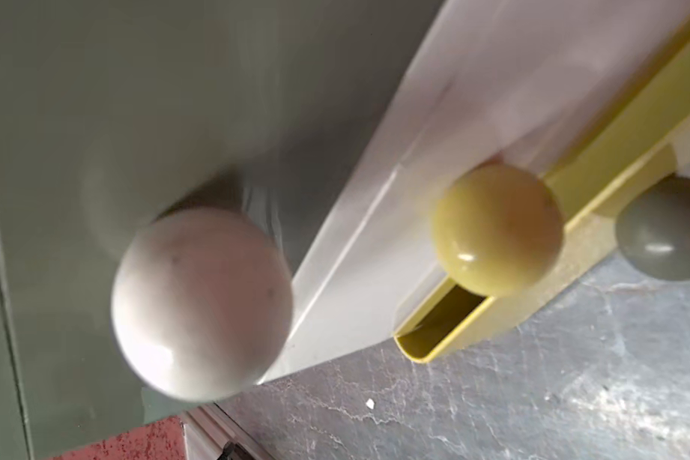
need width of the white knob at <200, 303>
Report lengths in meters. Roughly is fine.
0.03 m

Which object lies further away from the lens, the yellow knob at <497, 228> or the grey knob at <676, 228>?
The grey knob

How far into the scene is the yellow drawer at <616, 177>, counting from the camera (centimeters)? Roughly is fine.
13 cm

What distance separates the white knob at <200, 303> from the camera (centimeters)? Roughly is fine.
7 cm

